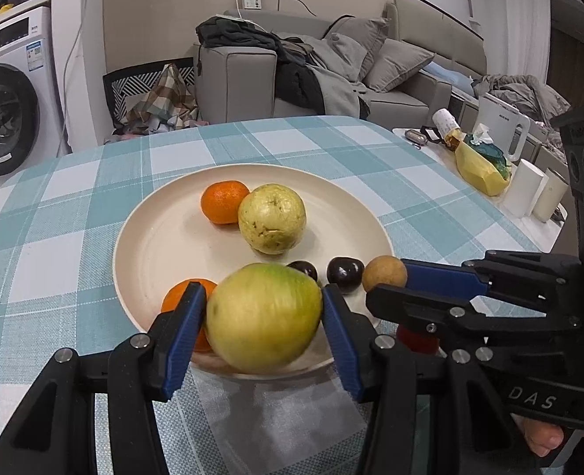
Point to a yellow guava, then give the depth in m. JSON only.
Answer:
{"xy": [271, 219], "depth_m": 0.169}

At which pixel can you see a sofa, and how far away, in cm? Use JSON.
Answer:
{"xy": [398, 107], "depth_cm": 116.0}

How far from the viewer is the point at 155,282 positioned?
0.166 m

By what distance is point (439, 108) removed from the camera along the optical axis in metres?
1.319

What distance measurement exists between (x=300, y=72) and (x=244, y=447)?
1045mm

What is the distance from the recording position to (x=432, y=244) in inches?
9.44

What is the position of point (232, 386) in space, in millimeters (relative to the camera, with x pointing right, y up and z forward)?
(-31, -83, 131)

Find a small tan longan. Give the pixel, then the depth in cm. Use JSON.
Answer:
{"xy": [383, 273], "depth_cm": 13.6}

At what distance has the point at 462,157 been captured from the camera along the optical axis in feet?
1.821

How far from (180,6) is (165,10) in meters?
0.091

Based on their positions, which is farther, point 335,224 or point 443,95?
point 443,95

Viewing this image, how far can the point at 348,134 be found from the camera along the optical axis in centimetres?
41.5

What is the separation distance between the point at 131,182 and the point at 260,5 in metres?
1.529

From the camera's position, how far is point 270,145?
1.146 feet

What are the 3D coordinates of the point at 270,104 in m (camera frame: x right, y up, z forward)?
(-0.071, 0.482, 0.896)

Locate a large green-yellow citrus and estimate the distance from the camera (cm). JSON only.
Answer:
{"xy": [263, 317], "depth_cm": 9.6}

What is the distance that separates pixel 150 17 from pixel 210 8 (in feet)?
1.126

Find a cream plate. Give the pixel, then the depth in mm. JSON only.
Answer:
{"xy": [164, 242], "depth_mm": 193}

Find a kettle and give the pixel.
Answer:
[502,123]

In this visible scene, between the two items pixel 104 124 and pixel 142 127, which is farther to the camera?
pixel 142 127

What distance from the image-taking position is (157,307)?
152mm

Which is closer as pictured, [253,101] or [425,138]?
[425,138]

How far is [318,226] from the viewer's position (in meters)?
0.231
